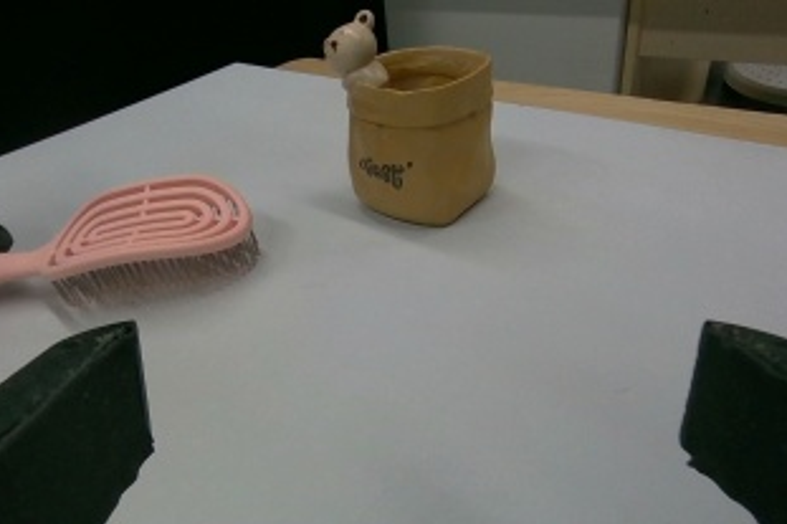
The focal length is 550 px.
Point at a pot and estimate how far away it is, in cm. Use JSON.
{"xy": [423, 132], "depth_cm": 27.3}
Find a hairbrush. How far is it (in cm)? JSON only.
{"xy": [150, 229], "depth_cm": 29.8}
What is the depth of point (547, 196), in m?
0.315
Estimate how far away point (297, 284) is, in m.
0.286
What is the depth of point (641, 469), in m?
0.175
